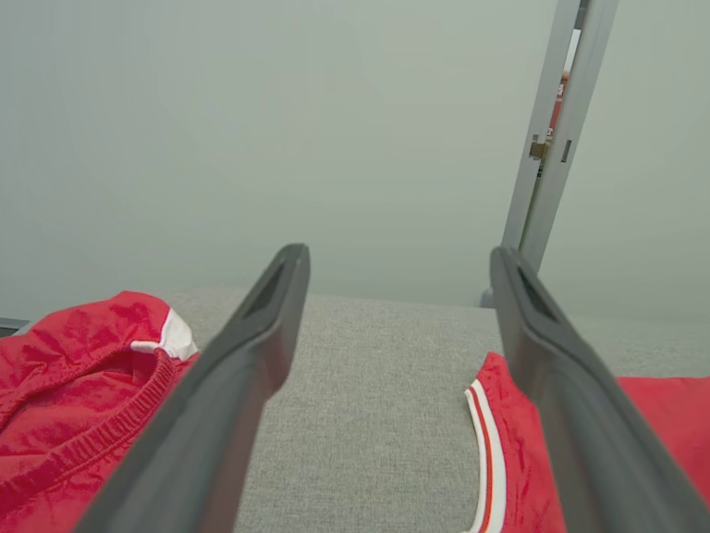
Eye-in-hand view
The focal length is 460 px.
Of pixel (615, 414) and pixel (285, 229), the more remote from the camera is pixel (285, 229).
Along the camera's viewing axis, pixel (122, 6) is 0.59m out.
The direct distance between pixel (615, 414) and pixel (697, 241) works out to 0.84m.
From the viewpoint of this photo, pixel (217, 305) is 0.44m away.
The camera sees pixel (697, 241) at a depth of 0.71m.
Going straight from pixel (122, 6) to pixel (217, 305) covers 0.46m.
